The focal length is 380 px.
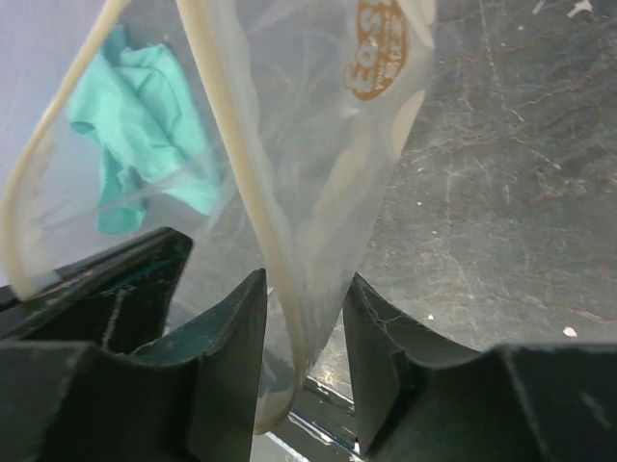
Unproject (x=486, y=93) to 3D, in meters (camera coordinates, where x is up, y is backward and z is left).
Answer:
(0.095, -0.257, -0.123)

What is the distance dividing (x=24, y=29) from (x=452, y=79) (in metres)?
0.621

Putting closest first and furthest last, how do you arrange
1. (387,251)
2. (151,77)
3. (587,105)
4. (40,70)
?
(587,105), (387,251), (151,77), (40,70)

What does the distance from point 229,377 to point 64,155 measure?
0.690 meters

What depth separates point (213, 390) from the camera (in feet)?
0.220

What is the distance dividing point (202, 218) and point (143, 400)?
0.474m

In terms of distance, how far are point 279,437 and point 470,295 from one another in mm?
329

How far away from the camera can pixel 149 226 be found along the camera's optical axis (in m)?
0.604

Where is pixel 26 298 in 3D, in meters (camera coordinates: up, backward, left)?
(-0.022, -0.124, 0.094)

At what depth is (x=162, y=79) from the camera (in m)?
0.492

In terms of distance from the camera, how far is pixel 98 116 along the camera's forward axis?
52.9 cm

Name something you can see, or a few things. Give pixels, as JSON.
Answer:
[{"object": "zipper", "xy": [242, 164]}]

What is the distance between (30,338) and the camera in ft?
0.377

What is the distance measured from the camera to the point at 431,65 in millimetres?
277

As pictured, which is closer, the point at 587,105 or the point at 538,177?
the point at 587,105

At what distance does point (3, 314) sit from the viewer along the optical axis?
117mm

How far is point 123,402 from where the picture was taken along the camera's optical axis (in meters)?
0.042

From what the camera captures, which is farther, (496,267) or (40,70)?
(40,70)
